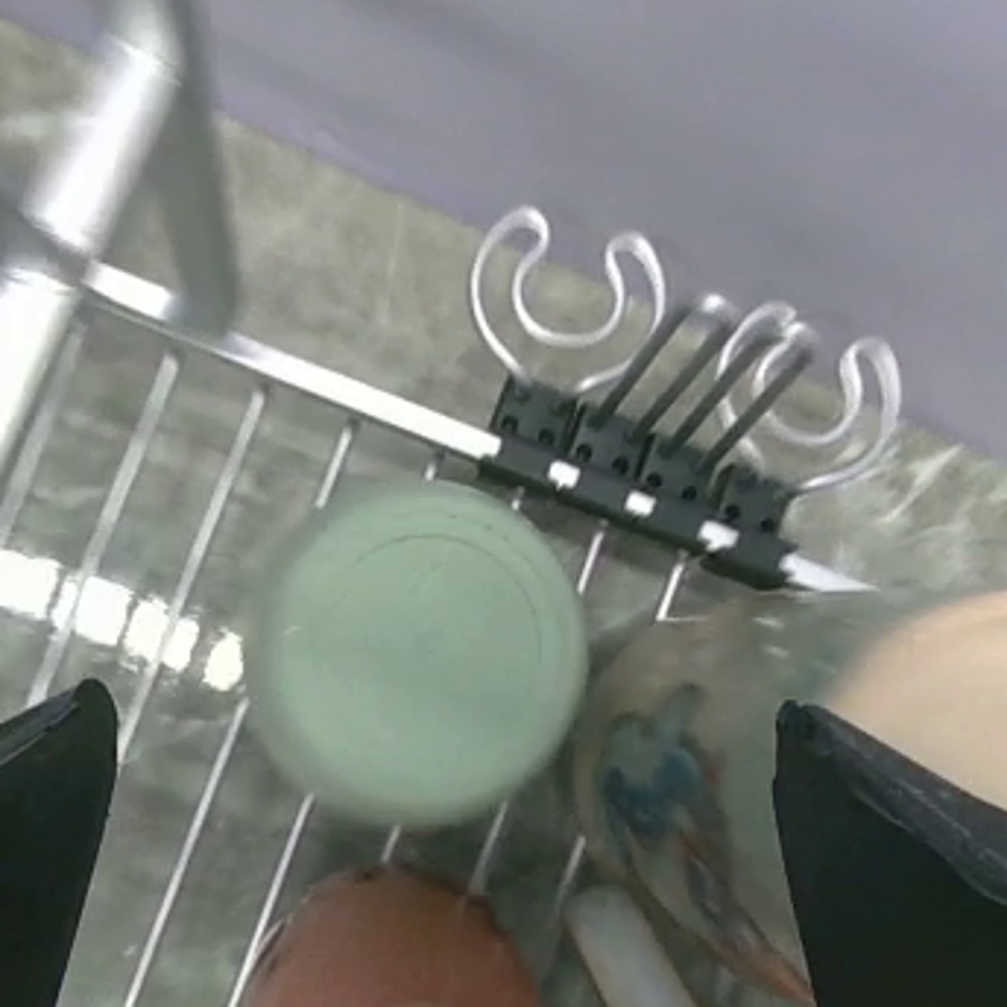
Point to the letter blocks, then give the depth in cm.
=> I can't find the letter blocks in this picture.
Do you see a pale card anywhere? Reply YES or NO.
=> NO
Give a pixel on a pale green mug, and its distance along the optical axis in cm.
=> x=420, y=645, 18.4 cm
